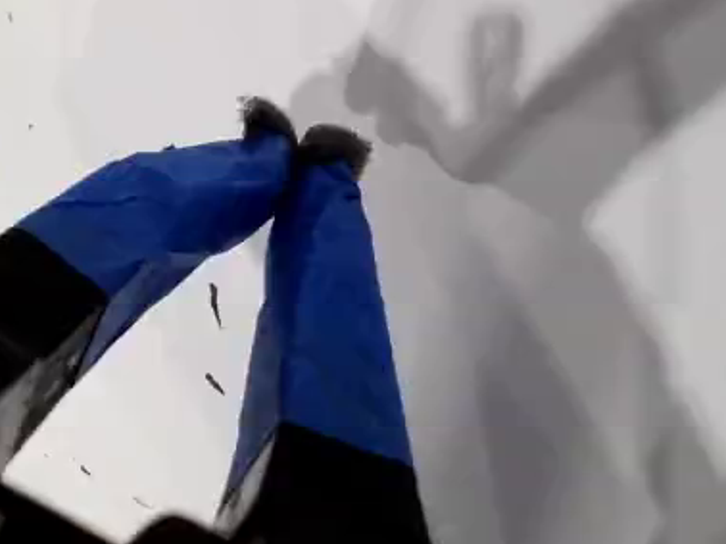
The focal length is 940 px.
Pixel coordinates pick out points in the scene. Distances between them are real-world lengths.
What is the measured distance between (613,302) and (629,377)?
0.011 m

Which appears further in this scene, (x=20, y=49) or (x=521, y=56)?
(x=20, y=49)

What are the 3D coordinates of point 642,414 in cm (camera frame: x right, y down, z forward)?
(4.0, 2.1, 14.2)

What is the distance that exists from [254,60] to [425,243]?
0.045m

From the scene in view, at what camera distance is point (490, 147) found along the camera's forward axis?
144 millimetres

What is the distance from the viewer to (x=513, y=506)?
0.522ft

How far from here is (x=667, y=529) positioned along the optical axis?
14.5cm

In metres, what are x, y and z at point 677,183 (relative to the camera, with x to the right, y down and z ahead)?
(0.042, -0.012, 0.130)

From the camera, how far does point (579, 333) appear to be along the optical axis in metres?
0.144

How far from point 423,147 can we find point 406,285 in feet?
0.079

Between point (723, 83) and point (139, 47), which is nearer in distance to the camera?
point (723, 83)

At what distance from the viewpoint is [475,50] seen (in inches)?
5.53

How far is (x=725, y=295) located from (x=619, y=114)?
0.028 meters

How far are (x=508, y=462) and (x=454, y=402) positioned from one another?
0.013 meters

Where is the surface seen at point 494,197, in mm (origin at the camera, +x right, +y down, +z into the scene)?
(20, -11, 146)

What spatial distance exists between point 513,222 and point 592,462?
3.9 centimetres

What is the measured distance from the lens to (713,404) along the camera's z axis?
0.136m

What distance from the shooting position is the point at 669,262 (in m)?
0.134

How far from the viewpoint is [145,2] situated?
17.6 centimetres

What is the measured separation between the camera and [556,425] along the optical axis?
0.151 m
